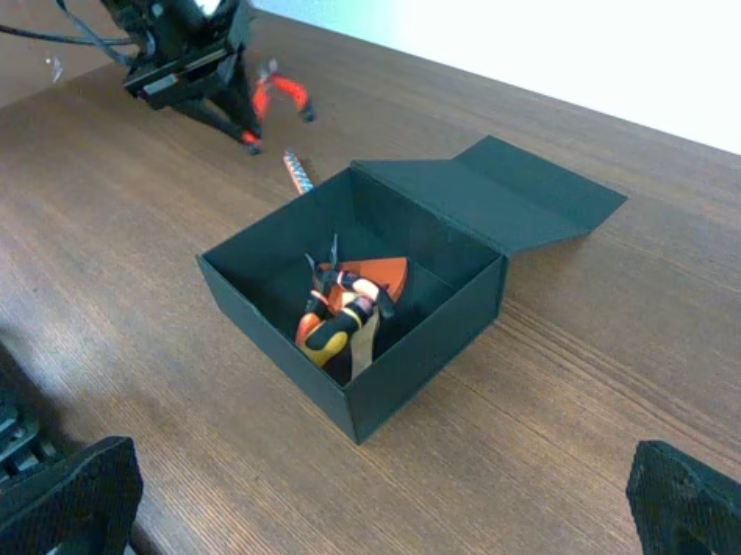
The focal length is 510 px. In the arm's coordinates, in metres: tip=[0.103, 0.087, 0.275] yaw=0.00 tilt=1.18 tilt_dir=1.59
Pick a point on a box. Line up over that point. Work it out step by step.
Box: pixel (458, 211)
Going straight down, the gripper lands: below the image
Gap right in the image ≈ 0.058 m
Gap up in the image ≈ 0.332 m
Image right, in the arm's axes = (cos(yaw), sin(yaw)) = (cos(0.00), sin(0.00)) = (1.000, 0.000)
Image up, in the arm's axes = (-sin(yaw), cos(yaw)) = (0.000, 1.000)
Move = gap right · image right + gap up · image up = 0.058 · (1.000, 0.000) + 0.332 · (0.000, 1.000) = (0.058, 0.332) m
New position = tip + move = (0.103, 0.087) + (0.058, 0.332) = (0.161, 0.419) m
Length of the move = √(0.058² + 0.332²) = 0.337 m
Already lined up (within 0.02 m)? 0.337 ≥ 0.02, so no
